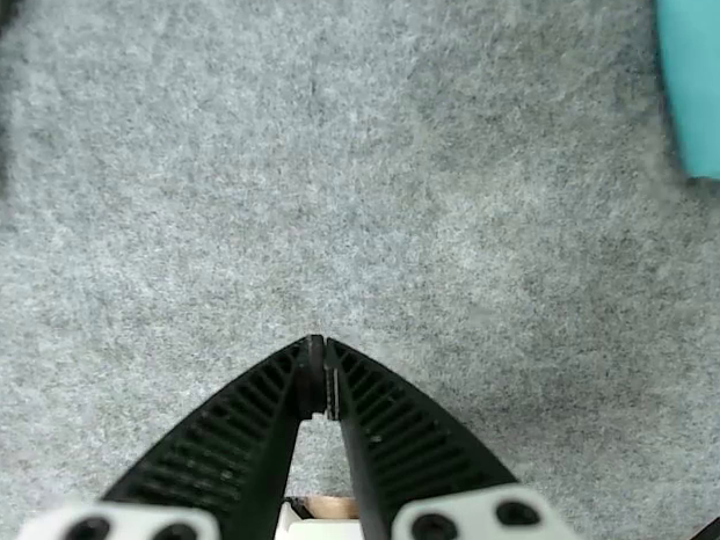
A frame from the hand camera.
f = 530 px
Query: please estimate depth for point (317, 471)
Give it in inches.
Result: ~9.2 in
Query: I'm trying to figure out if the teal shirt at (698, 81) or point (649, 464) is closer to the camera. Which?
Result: The teal shirt at (698, 81)
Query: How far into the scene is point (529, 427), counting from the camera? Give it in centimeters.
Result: ~22.4 cm
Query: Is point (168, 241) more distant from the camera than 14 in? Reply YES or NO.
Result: NO
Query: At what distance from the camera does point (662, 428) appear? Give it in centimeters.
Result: ~22.5 cm
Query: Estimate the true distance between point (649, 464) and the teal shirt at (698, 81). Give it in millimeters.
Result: ~163 mm
